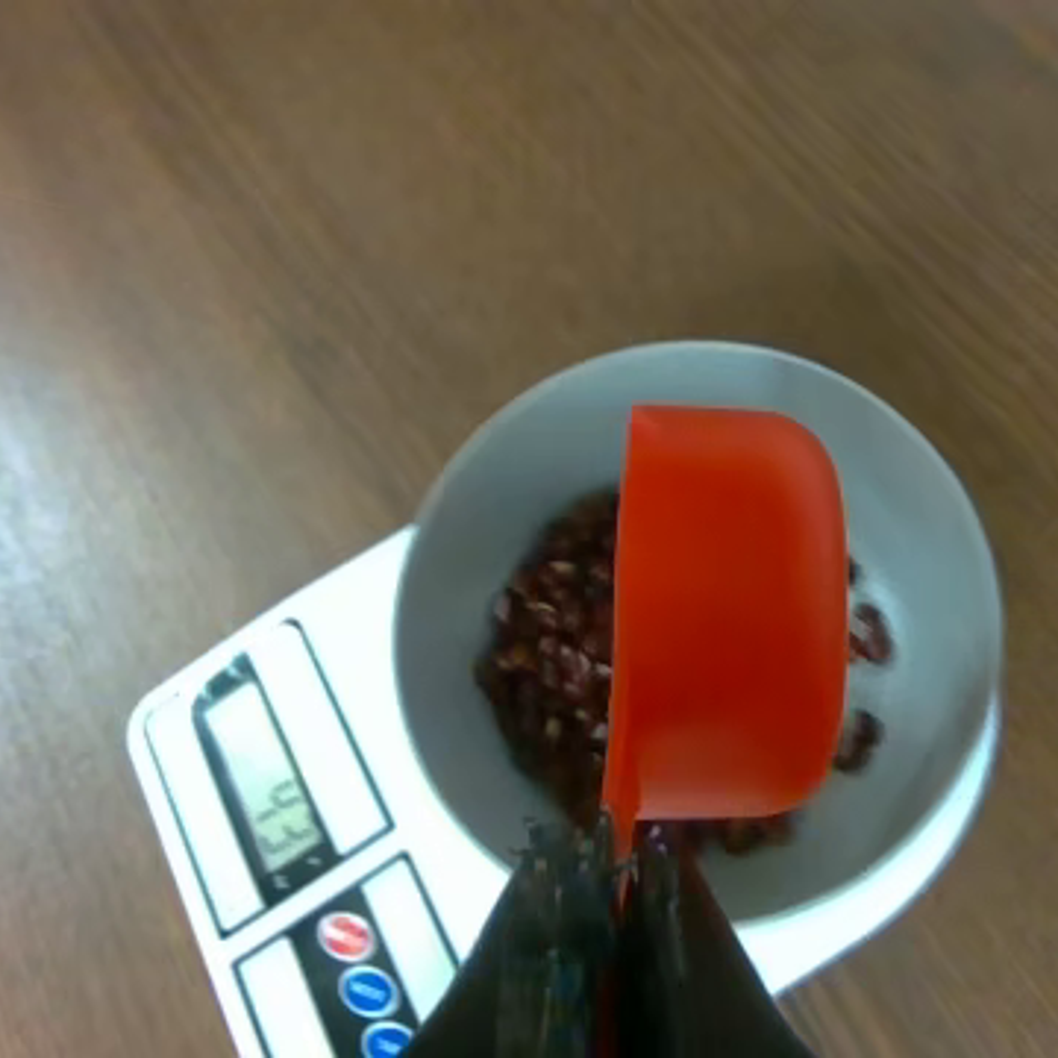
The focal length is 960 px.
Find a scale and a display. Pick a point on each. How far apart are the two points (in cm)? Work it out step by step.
Scale: pixel (333, 877), depth ~ 24.4 cm
Display: pixel (283, 821), depth ~ 25.2 cm
Difference across the image ~ 2.0 cm
Depth difference = 25.2 - 24.4 = 0.8 cm
Distance = sqrt(difference across the image**2 + depth difference**2) = sqrt(2.0**2 + 0.8**2) = 2.2 cm
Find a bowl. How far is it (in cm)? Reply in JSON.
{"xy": [545, 454], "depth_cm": 21.8}
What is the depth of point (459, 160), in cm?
35.1
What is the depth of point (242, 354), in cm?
33.2
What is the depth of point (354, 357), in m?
0.33
